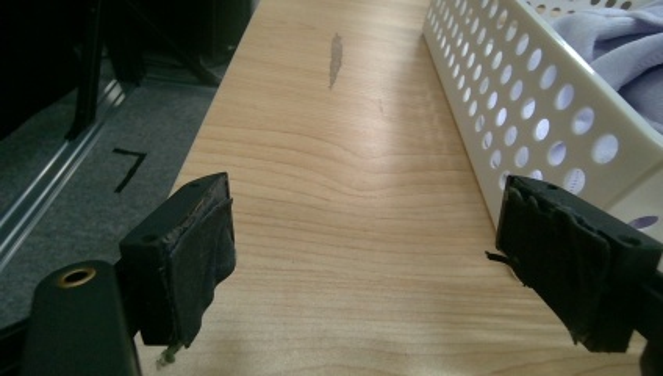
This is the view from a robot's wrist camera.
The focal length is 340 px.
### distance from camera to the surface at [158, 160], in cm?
Maybe 84.4 centimeters.

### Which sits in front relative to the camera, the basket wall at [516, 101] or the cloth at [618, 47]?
Should be the basket wall.

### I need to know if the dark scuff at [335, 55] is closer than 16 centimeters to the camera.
nope

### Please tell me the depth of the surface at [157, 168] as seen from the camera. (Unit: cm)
Approximately 82.5 centimeters.

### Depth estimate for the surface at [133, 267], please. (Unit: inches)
Approximately 2.5 inches.

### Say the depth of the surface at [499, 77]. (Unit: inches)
It's roughly 6.9 inches from the lens.

